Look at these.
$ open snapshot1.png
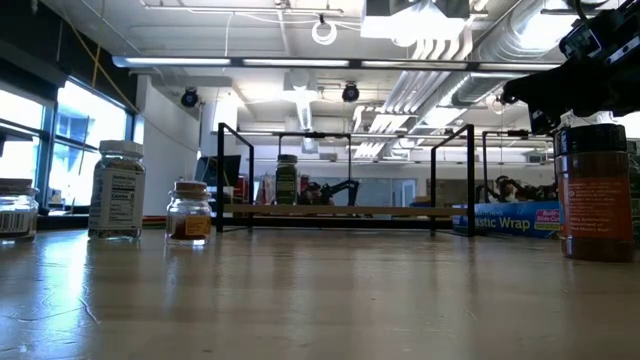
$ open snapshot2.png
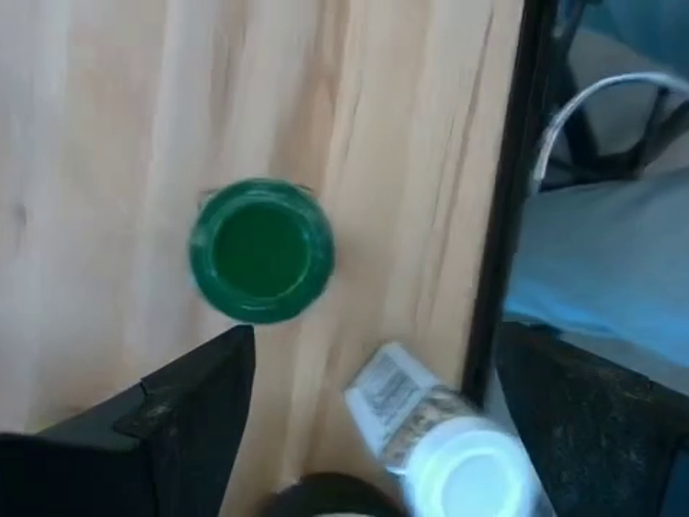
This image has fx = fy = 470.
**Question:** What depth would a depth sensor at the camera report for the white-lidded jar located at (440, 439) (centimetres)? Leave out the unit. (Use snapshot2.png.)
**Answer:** 17.1

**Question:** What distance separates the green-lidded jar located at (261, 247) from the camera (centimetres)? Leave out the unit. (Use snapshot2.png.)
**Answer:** 15.0

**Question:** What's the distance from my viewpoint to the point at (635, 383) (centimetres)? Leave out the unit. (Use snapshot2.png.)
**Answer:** 7.5

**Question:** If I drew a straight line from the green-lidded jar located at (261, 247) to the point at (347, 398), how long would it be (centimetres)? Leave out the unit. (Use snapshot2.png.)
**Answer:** 13.4

